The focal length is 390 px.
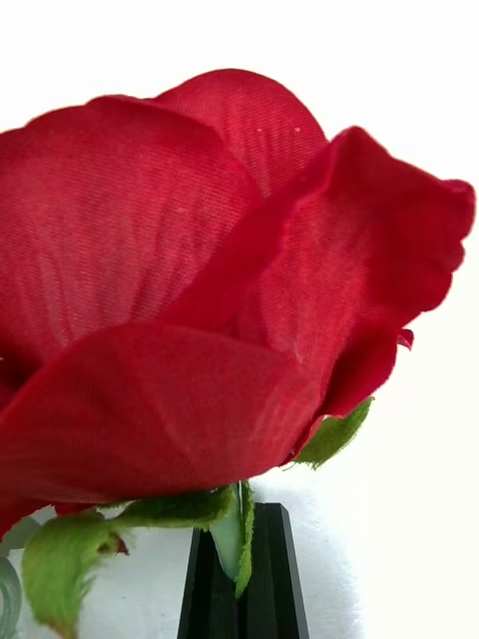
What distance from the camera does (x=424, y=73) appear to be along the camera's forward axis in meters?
0.10

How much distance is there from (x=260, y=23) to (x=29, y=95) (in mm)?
68

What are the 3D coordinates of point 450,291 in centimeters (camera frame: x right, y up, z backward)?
(5.9, 0.8, -10.6)

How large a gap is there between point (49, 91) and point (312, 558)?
153 millimetres

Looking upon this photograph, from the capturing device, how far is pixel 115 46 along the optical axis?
0.11 meters

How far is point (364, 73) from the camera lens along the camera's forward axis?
0.11 m

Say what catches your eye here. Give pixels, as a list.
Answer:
- red flower (200,300)

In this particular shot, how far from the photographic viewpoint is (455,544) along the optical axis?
0.11 metres

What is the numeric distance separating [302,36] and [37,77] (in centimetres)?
7.6

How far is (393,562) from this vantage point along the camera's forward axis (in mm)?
110

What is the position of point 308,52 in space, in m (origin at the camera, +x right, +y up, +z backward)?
(0.020, 0.074, -0.107)

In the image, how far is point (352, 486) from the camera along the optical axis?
110 millimetres

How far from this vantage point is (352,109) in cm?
10.7

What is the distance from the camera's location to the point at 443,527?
10.9 centimetres

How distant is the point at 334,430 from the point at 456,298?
1.94 inches
